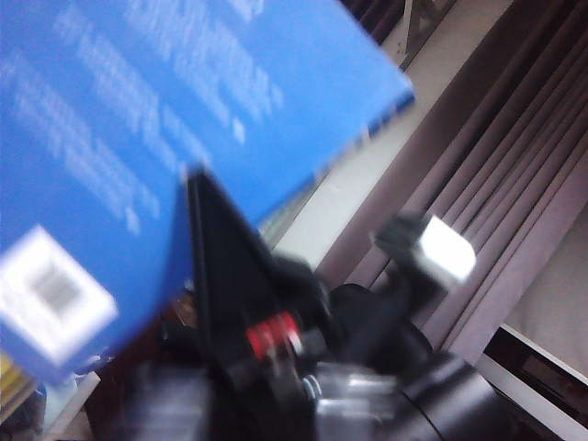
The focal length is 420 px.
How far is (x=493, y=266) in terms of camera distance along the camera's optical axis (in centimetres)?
132.9

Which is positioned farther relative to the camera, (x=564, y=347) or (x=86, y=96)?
(x=564, y=347)

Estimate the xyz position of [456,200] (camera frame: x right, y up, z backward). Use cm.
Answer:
(54.9, 7.4, -148.7)

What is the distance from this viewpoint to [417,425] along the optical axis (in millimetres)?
212

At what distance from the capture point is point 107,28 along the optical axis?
0.20m

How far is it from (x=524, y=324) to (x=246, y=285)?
1327 millimetres

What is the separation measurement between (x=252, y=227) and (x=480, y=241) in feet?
4.43

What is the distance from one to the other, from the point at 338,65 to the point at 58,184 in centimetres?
14.1

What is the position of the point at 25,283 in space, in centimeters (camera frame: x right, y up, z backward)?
(-13.2, -3.0, -20.1)

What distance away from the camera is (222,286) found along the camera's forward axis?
176 millimetres

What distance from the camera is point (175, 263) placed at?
198mm

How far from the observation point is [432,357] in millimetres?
250

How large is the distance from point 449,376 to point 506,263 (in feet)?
3.95

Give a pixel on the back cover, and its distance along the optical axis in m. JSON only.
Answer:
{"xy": [139, 138], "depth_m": 0.195}

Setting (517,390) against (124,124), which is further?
(517,390)

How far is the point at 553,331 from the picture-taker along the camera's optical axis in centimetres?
122.6

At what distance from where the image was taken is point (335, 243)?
1598 mm
